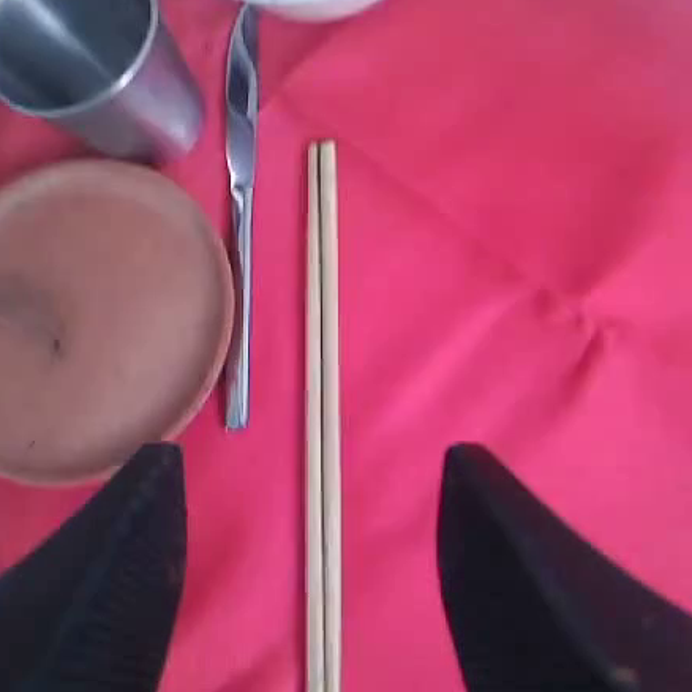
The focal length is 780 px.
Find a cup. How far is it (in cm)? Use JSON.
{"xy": [79, 52], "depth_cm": 36.3}
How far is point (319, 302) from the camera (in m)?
0.328
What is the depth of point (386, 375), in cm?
31.5
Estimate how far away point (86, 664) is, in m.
0.070
